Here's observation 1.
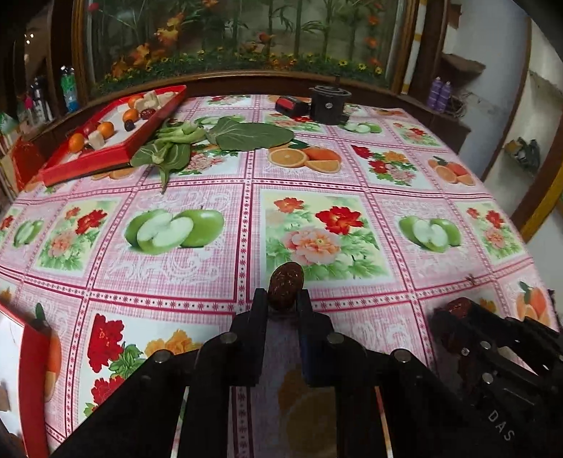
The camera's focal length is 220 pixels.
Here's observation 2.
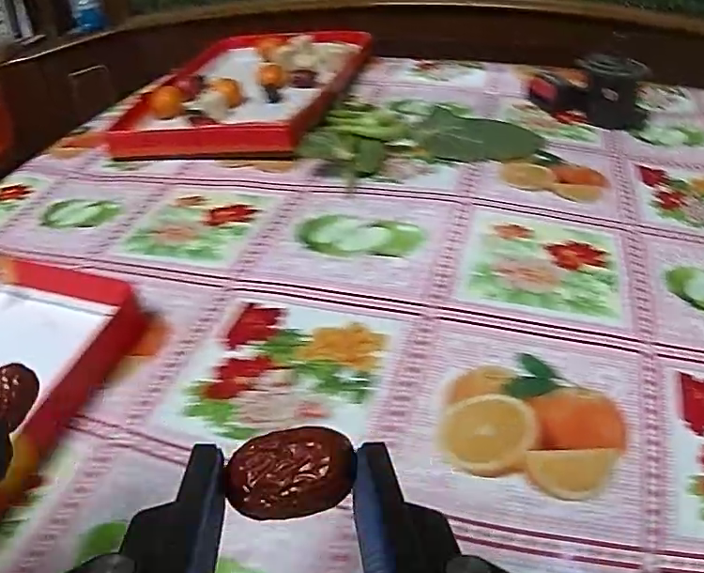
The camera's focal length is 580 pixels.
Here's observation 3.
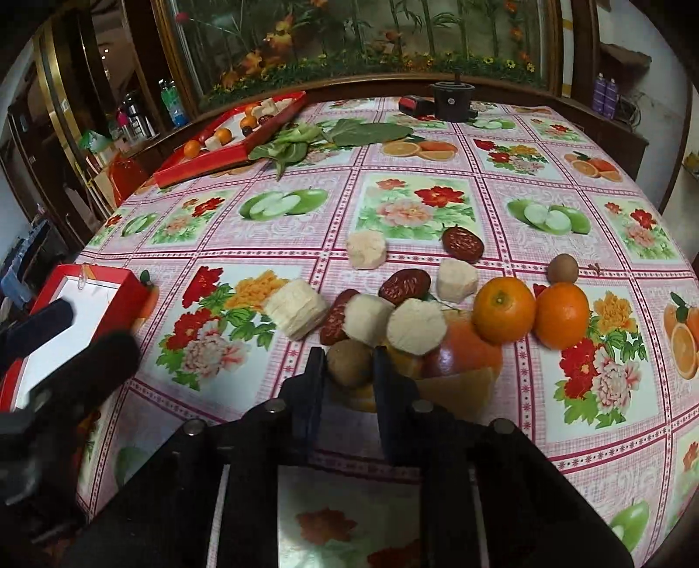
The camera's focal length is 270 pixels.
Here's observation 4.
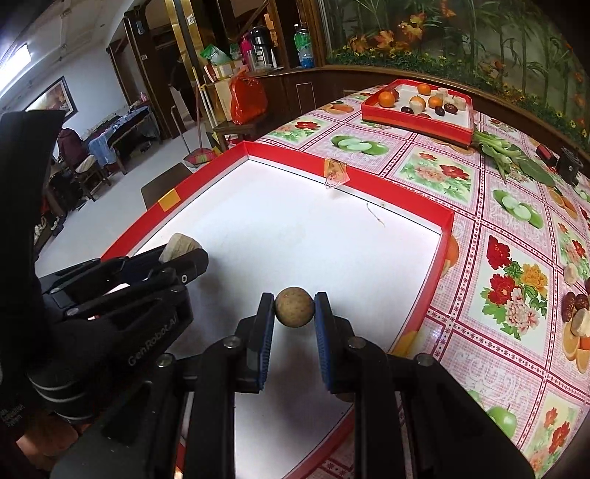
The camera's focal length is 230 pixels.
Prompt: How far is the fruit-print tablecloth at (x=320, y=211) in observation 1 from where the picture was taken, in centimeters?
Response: About 16.3 centimetres.

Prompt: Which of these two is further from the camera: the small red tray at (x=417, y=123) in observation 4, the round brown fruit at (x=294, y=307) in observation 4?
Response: The small red tray.

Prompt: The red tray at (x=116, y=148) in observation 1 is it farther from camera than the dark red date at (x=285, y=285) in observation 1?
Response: Yes.

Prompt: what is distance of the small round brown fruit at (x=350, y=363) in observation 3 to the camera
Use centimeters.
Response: About 10.1 centimetres.

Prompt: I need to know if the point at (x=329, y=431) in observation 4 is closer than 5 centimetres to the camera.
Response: No.

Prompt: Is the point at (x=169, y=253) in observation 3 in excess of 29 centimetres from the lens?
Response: No.

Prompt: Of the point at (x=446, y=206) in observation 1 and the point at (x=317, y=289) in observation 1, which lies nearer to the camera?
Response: The point at (x=317, y=289) in observation 1.

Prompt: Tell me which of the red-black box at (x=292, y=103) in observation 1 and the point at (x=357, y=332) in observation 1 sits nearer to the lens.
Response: The point at (x=357, y=332) in observation 1.

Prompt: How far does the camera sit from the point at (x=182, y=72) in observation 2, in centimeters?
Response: About 54.7 centimetres.

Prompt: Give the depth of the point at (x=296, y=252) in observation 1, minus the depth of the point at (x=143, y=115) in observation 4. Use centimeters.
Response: -204.2 centimetres.

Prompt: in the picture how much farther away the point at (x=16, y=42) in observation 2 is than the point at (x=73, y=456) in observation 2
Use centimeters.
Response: About 100.1 centimetres.

